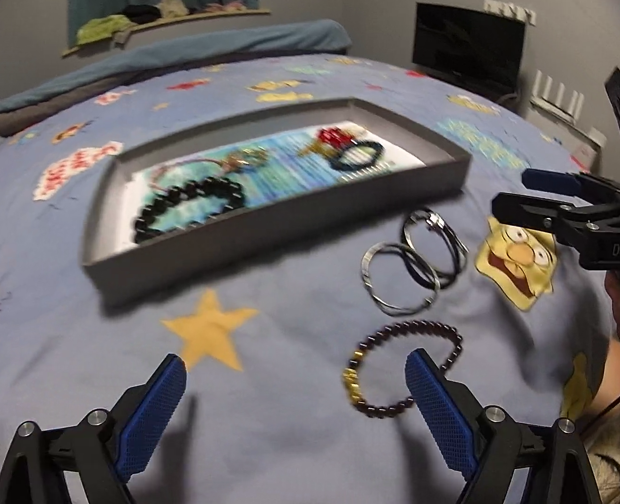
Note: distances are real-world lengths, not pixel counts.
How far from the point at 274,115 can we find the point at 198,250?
223mm

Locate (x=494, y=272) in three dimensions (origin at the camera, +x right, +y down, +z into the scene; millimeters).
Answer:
(132, 12, 178)

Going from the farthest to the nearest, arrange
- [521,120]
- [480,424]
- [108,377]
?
[521,120], [108,377], [480,424]

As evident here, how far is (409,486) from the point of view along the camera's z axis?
94 mm

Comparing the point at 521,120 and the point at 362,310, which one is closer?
the point at 362,310

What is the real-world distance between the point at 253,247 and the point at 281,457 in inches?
4.49

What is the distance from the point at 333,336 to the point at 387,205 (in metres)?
0.103

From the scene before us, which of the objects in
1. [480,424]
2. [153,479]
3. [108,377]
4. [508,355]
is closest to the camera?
[480,424]

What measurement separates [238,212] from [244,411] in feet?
0.324

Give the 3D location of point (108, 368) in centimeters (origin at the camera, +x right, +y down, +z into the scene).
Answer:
(-10.7, 6.0, 11.7)

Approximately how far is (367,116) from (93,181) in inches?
13.33

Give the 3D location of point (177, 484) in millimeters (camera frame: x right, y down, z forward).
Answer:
(-58, 101, 87)

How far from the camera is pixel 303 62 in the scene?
859 mm

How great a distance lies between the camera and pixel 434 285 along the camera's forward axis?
16.7 cm

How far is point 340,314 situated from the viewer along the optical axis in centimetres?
15.2

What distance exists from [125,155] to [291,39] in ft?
3.691

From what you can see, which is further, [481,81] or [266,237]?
[481,81]

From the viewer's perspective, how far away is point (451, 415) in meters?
0.070

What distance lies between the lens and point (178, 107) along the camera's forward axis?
47.3 centimetres

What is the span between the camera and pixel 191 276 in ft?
0.523

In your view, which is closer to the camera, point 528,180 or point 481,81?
point 528,180

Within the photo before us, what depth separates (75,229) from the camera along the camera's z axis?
0.203 metres

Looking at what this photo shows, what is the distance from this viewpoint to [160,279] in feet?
0.490
